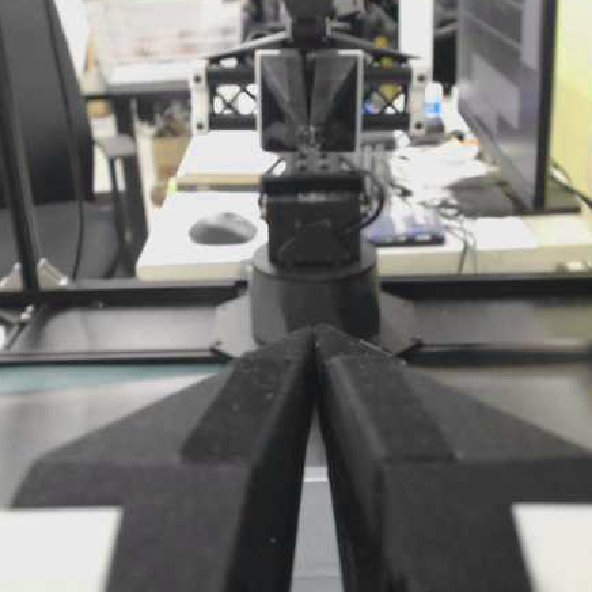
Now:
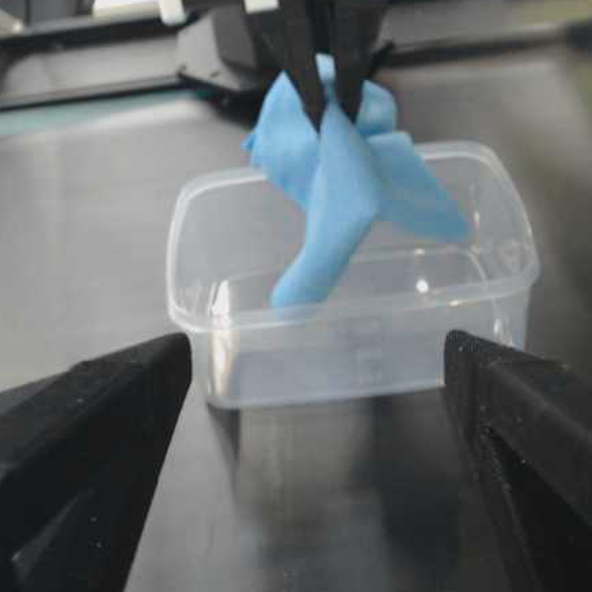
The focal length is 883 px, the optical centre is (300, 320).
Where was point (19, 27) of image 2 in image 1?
[65, 282]
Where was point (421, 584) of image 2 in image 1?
out of view
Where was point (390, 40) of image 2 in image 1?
[419, 338]
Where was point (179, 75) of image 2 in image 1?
[213, 349]
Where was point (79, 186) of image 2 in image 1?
hidden
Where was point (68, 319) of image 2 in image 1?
out of view
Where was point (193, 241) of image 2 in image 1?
hidden
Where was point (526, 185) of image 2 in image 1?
hidden
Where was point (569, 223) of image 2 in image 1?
hidden
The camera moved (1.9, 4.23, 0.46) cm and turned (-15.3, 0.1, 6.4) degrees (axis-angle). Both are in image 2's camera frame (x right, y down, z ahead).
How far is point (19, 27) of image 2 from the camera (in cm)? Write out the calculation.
Match in image 1: (65, 282)
Lens distortion: small
With the camera's turn undone = (65, 282) rotated by (15.3, -0.1, -6.4) degrees = (36, 66)
Shift in y = 66 - 27 = 39 px
Pixels from centre = 66 - 320 = -254 px
Depth = (focal length × move down - pixels from centre × move ahead) / shift = (883 × 4.23 - (-254) × 0.46) / 39 = (3735.09 - (-116.84)) / 39 = 3851.93 / 39 = 98.8 cm
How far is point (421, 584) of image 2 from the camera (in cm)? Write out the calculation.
Match in image 1: out of view, so can't triangulate
Depth ≈ 44.5 cm
